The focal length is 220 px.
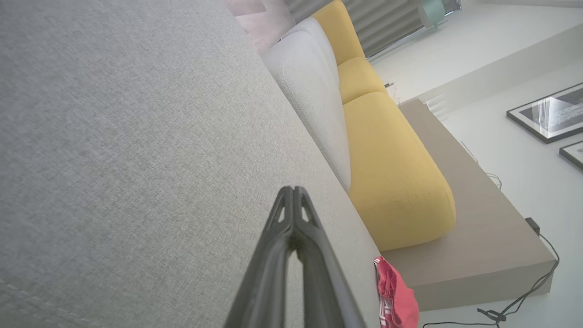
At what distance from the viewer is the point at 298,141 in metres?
0.409

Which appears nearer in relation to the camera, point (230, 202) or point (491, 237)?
point (230, 202)

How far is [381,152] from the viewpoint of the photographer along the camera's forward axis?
3.398ft

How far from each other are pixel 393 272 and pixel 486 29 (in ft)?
9.378

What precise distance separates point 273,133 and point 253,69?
4.88 inches

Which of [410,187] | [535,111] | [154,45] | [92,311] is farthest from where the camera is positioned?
[535,111]

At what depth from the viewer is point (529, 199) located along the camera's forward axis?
110.4 centimetres

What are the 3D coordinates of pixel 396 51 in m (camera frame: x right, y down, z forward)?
(1.408, -1.635, 2.926)

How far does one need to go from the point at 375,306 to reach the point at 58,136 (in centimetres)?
55.8

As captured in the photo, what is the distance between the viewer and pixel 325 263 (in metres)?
0.063

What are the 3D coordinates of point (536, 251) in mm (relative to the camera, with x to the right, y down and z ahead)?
(838, 267, 710)

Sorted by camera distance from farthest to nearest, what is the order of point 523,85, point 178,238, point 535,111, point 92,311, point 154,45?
point 523,85, point 535,111, point 154,45, point 178,238, point 92,311

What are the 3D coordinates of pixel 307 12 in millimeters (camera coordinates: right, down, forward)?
(230, -2319, 3151)

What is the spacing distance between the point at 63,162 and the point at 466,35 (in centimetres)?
319.7

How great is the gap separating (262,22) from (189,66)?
1936 mm

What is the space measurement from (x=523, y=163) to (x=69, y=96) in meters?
1.879

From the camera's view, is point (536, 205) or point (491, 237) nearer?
point (491, 237)

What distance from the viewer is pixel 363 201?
34.53 inches

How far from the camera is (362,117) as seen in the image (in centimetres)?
138.9

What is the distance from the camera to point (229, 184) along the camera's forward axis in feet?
0.718

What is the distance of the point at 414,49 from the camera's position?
2.657 metres

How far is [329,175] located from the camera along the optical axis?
0.497m
